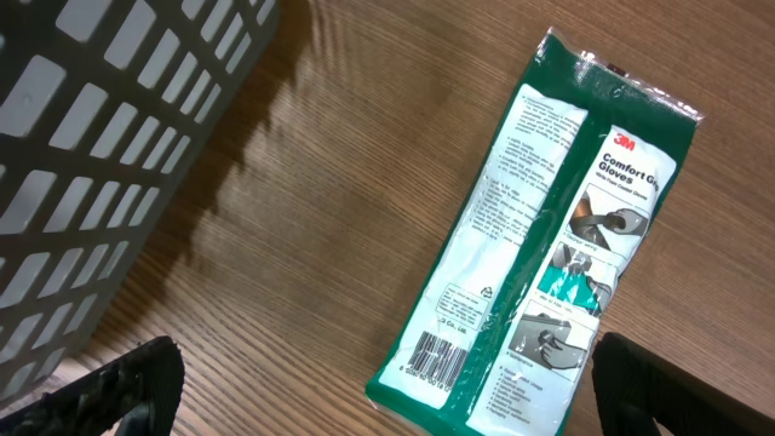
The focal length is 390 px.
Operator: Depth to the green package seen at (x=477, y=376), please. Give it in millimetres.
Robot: Estimated at 270 mm.
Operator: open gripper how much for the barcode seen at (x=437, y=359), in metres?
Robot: Just about 0.035 m.
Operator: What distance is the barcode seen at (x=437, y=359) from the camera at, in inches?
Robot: Maybe 10.6 in.
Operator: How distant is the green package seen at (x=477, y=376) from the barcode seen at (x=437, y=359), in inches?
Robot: Around 1.2 in.
